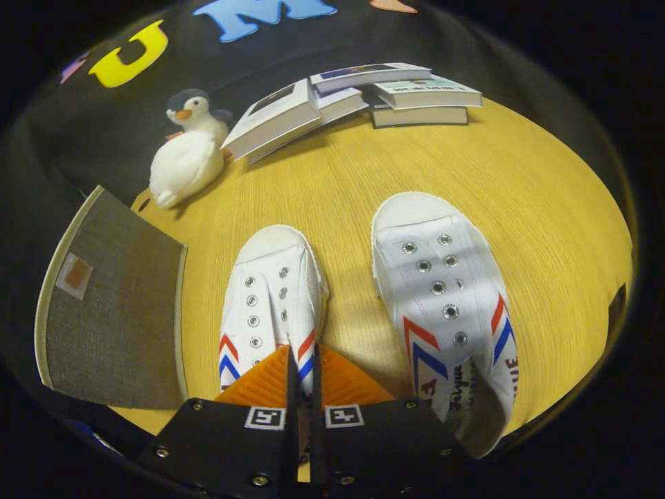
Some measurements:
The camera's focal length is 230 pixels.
Using depth, how far is point [371, 276] from point [316, 105], in millimeters? Tell me briefly.
Answer:
I'd say 298 mm.
point [268, 387] vs point [371, 276], which is further away
Tell me briefly.
Answer:
Point [371, 276] is the more distant one.
Depth comparison between point [197, 147] and point [241, 281]: which is farther? Tell me briefly.
Answer:
The more distant is point [197, 147].
Tell me the distance between point [268, 387] and point [153, 180]. (Unit: millimeters) Tell me briefly.
Answer:
roughly 459 mm
how about point [316, 105], is it farther than 170 mm from the camera
Return a boolean.
Answer:
true
In this picture, how far from the camera is point [280, 363], in millimeters? Tell me briefly.
Answer:
108 mm.
how far away is point [197, 147] from point [241, 281]
(Unit: millimeters) Tell me briefly.
Answer:
Somewhere around 336 mm.
